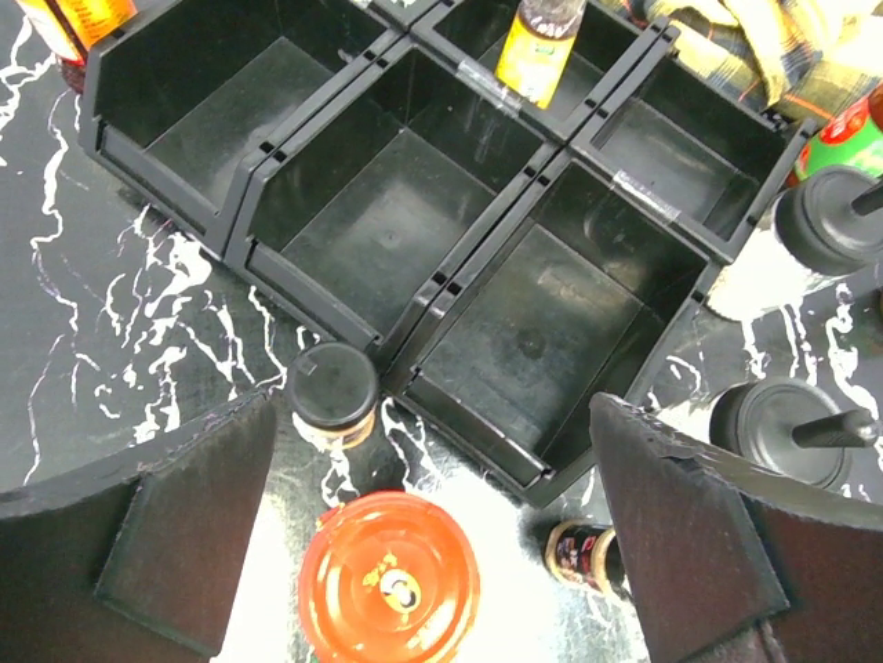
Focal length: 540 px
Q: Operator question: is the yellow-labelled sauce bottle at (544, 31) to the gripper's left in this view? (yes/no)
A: no
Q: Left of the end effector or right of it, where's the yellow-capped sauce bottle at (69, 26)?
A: left
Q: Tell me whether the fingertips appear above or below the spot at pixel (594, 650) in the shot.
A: above
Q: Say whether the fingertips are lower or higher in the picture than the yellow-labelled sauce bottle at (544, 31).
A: lower
